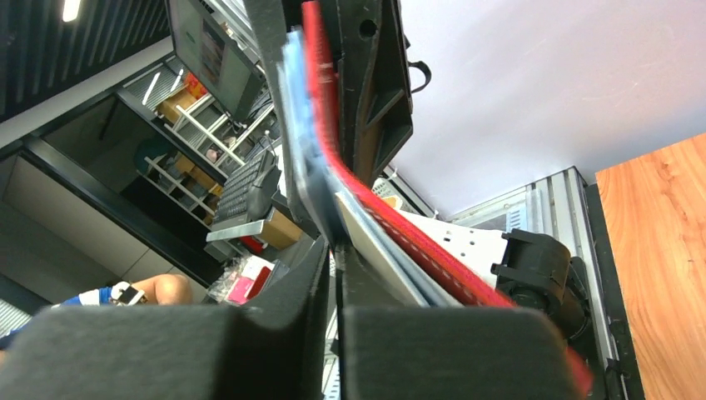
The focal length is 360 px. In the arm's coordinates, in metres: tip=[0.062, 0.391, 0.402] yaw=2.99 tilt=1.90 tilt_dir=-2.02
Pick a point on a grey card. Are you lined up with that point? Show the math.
Grey card: at (306, 157)
Where the gripper would land if lowered vertically: below the image
Gap right in the image ≈ 0.020 m
Gap up in the image ≈ -0.012 m, ignoring height (the point only appears above the landing spot because of the viewpoint)
Image right, in the arm's axes = (cos(yaw), sin(yaw)) = (cos(2.99), sin(2.99)) = (-0.989, 0.151)
Image up, in the arm's axes = (-sin(yaw), cos(yaw)) = (-0.151, -0.989)
Move = gap right × image right + gap up × image up = 0.020 × (-0.989, 0.151) + (-0.012) × (-0.151, -0.989) = (-0.018, 0.015) m
Target = tip + move = (0.062, 0.391) + (-0.018, 0.015) = (0.044, 0.406) m
Length of the move = √((-0.018)² + 0.015²) = 0.023 m
Lined up (within 0.02 m)? 0.023 ≥ 0.02, so no
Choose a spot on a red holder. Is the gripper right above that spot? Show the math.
Red holder: at (400, 237)
Where the gripper would land if lowered vertically: below the image
Gap right in the image ≈ 0.032 m
Gap up in the image ≈ -0.039 m, ignoring height (the point only appears above the landing spot because of the viewpoint)
Image right, in the arm's axes = (cos(yaw), sin(yaw)) = (cos(2.99), sin(2.99)) = (-0.989, 0.151)
Image up, in the arm's axes = (-sin(yaw), cos(yaw)) = (-0.151, -0.989)
Move = gap right × image right + gap up × image up = 0.032 × (-0.989, 0.151) + (-0.039) × (-0.151, -0.989) = (-0.026, 0.043) m
Target = tip + move = (0.062, 0.391) + (-0.026, 0.043) = (0.036, 0.434) m
Length of the move = √((-0.026)² + 0.043²) = 0.050 m
Lined up (within 0.02 m)? 0.050 ≥ 0.02, so no
